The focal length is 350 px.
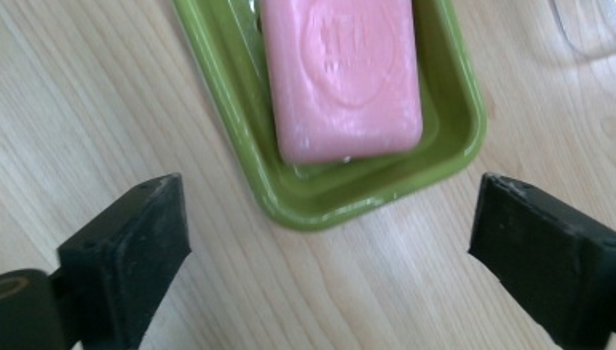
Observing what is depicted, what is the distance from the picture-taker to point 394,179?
0.12 metres

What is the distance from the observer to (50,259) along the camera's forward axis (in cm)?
14.9

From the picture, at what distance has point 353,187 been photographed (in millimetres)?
130

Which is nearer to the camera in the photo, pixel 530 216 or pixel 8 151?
pixel 530 216

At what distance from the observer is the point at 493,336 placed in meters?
0.17

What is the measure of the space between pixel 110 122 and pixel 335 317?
134mm

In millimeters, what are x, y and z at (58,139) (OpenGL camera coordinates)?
(-106, 15, -146)

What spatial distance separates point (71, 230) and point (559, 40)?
24.7cm

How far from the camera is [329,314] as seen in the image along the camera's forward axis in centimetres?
16.3

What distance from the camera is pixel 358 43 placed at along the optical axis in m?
0.11

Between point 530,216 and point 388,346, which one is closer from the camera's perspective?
point 530,216

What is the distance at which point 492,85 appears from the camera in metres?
0.17

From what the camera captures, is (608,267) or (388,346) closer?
(608,267)

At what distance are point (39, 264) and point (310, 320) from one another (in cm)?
12.2

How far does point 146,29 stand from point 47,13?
3.9 cm

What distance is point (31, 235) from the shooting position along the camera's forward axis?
0.15 m

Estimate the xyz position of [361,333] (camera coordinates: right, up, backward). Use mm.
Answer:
(26, -77, -166)

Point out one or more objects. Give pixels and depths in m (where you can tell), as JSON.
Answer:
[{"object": "clear plastic lid", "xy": [604, 19]}, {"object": "green soap dish", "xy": [235, 109], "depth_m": 0.117}, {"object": "pink soap bar", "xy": [340, 67], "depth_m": 0.114}]
